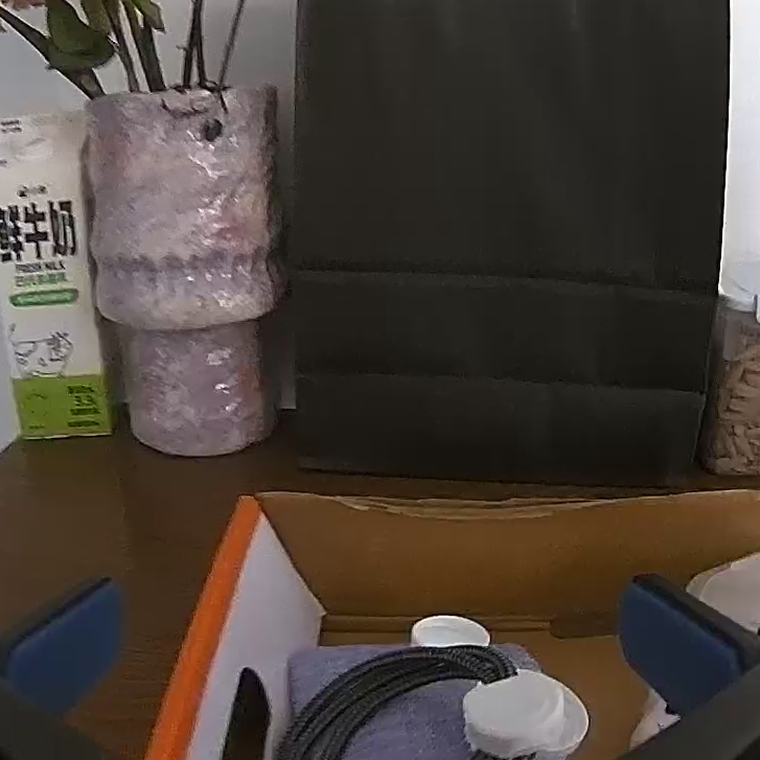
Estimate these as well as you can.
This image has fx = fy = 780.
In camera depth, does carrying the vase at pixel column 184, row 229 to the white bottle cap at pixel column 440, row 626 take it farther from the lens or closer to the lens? Closer
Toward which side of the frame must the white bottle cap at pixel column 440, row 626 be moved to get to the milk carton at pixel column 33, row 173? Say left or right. Left
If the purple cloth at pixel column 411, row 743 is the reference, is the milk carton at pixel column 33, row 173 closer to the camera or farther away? Farther
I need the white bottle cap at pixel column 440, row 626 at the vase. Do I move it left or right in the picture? Left
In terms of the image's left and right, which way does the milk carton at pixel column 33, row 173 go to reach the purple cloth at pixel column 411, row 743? Right
